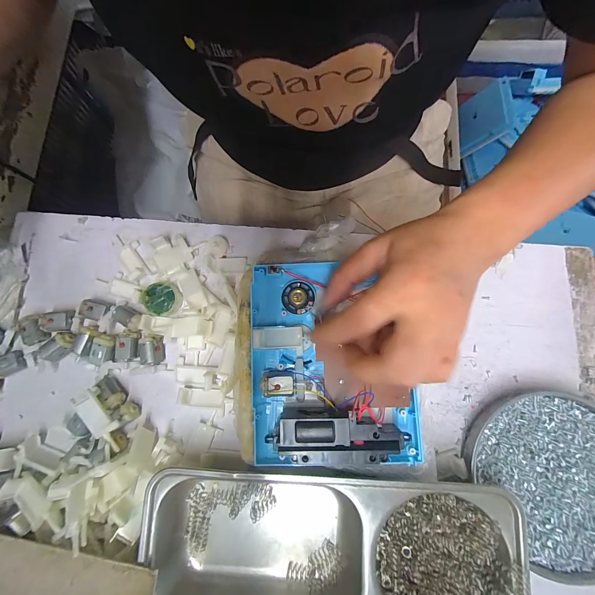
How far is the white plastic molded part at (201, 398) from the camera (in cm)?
27.0
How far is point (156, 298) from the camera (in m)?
0.279
